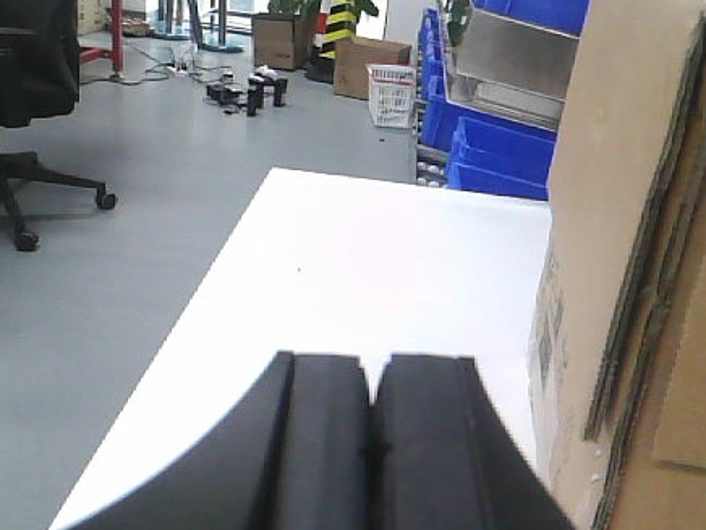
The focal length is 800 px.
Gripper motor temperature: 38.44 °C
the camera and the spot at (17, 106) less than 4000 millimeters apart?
yep
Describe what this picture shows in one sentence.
A dark two-fingered gripper points out over a white tabletop with cardboard on the right, while a black office chair, blue bins and boxes stand on a grey floor beyond it.
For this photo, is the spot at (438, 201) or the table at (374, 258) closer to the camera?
the table at (374, 258)
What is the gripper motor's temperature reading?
38.44 °C
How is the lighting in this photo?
The scene is brightly lit, and the white tabletop looks washed out.
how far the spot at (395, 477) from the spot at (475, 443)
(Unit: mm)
~12 millimeters
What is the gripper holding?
Nothing that can be seen.
